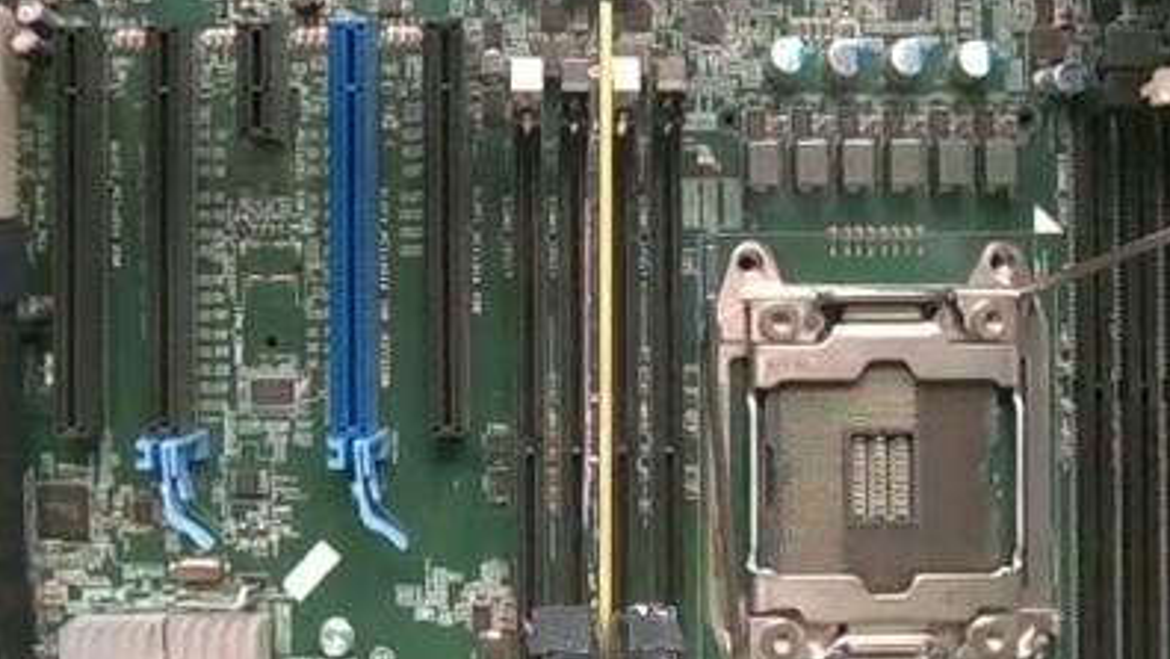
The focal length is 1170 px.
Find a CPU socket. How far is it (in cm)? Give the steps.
Location: (878, 459)
Opposite edges: (704, 474), (1050, 474)
Size in the image = 1050 - 704 = 346 px
Physical size ≈ 7.7 cm
Depth = focal length * physical size / size in the image = 1170 * 7.7 / 346 = 26.0 cm
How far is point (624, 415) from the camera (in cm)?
25.6
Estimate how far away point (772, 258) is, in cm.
25.8
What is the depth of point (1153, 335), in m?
0.255
